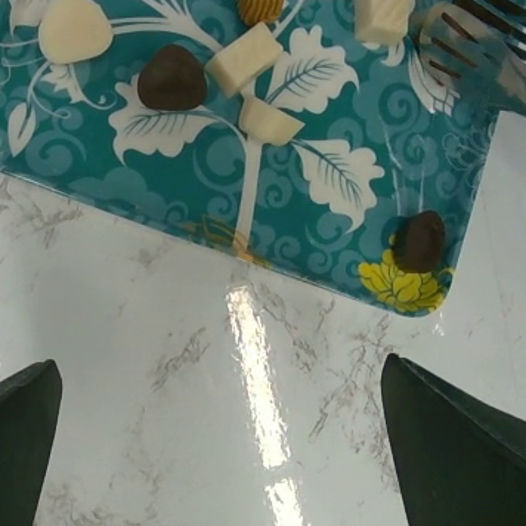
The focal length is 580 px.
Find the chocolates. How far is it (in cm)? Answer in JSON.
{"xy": [172, 79], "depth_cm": 27.2}
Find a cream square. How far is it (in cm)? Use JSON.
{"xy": [380, 12], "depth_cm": 30.8}
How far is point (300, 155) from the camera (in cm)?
31.2
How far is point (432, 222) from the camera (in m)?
0.31
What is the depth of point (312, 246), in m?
0.31
